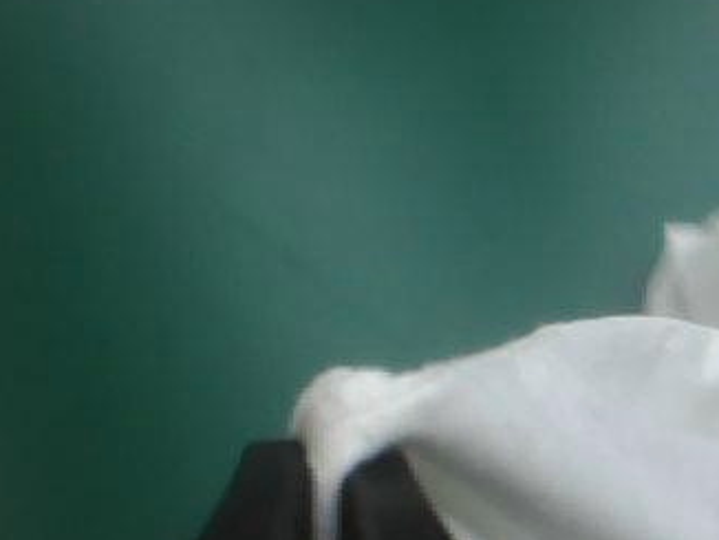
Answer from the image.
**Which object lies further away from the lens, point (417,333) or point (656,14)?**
The more distant is point (656,14).

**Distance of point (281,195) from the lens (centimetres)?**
The camera is 49.9 cm from point (281,195).

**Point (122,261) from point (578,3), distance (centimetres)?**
I get 25.5 cm.

